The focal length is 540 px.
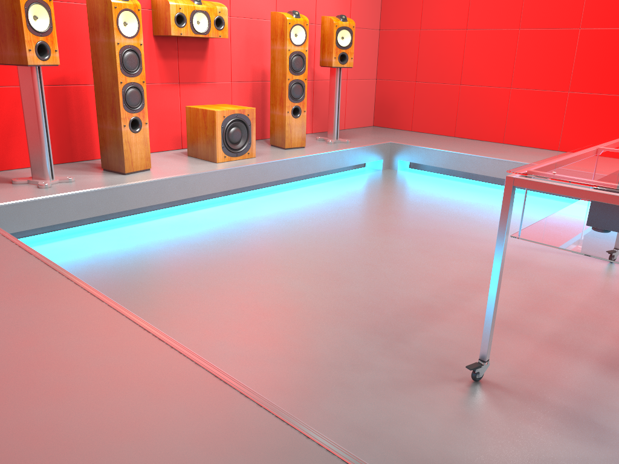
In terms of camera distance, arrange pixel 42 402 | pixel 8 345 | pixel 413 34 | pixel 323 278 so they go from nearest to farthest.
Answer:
1. pixel 42 402
2. pixel 8 345
3. pixel 323 278
4. pixel 413 34

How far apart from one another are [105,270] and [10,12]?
1393 millimetres

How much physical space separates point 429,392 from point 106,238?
6.54 feet

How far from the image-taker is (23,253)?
200 centimetres

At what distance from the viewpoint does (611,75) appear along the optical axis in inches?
168

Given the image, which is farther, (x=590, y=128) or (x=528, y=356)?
(x=590, y=128)

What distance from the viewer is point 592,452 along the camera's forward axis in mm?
1436

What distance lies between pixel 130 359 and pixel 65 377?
0.15 meters

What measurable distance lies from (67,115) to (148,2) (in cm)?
98

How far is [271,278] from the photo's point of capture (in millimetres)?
2472

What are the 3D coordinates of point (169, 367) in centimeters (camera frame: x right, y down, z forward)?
(-34, 33, 132)

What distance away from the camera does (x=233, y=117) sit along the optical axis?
147 inches

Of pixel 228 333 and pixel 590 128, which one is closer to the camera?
pixel 228 333

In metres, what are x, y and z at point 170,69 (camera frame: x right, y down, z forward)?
(-1.03, -1.20, 3.97)

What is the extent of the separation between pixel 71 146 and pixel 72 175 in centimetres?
43

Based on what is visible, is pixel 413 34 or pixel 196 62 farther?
pixel 413 34

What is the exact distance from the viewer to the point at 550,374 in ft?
5.87

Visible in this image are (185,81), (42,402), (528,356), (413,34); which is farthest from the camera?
(413,34)

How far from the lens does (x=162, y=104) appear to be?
399 centimetres

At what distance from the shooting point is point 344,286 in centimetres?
241

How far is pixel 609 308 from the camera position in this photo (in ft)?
7.48

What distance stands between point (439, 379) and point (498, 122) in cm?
381

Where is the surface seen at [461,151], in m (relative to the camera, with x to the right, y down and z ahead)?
(1.28, -0.68, 4.51)
